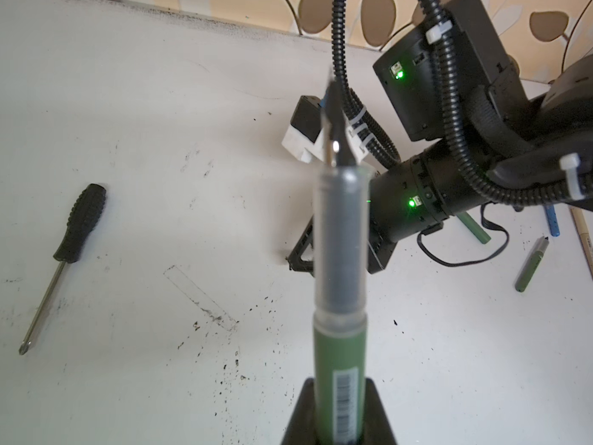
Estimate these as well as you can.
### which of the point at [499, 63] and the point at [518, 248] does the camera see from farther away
The point at [518, 248]

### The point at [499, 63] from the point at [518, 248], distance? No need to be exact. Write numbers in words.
Three hundred twenty-nine millimetres

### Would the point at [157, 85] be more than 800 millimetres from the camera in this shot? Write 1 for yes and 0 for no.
0

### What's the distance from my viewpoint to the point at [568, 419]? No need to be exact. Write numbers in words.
Two hundred eighty-one millimetres

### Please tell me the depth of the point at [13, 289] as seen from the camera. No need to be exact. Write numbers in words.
Two hundred seventy-eight millimetres

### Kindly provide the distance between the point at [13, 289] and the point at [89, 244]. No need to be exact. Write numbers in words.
Fifty-nine millimetres

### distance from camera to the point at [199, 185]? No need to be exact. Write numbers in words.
Three hundred forty-eight millimetres

